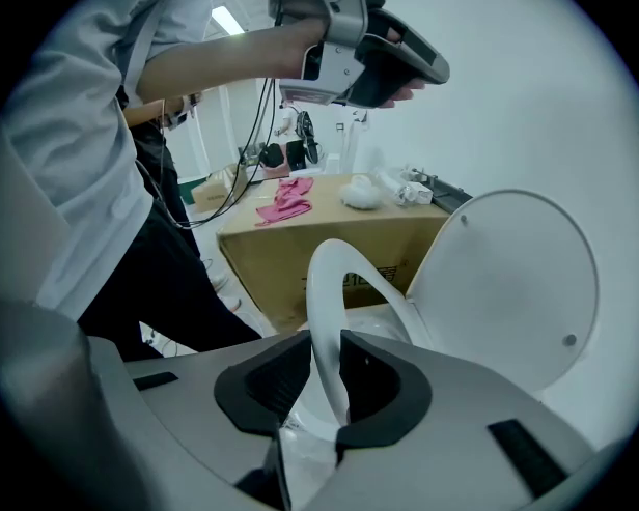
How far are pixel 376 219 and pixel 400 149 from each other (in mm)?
704

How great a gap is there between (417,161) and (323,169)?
57.80 inches

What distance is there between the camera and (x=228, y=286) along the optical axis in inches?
42.51

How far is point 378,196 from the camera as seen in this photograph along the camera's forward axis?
43.6cm

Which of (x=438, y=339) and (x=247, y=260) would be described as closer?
(x=438, y=339)

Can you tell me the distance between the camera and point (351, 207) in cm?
45.8

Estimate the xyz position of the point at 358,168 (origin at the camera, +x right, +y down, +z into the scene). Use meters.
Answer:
(0.427, -0.967, 1.575)

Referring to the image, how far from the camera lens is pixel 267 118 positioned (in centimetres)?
265.3

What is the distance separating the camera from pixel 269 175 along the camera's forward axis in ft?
8.79

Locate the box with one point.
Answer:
(281, 259)

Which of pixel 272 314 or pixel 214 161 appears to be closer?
pixel 272 314

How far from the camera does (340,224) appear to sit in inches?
15.51

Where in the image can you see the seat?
[332, 293]

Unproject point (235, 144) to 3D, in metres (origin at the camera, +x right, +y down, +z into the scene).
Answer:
(-1.938, -2.561, 2.938)

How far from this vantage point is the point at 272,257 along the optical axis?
45.1 centimetres

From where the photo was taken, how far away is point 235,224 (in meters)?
0.42

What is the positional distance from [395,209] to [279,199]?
384mm

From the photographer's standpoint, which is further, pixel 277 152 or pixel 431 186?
pixel 277 152

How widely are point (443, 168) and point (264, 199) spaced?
28.42 inches
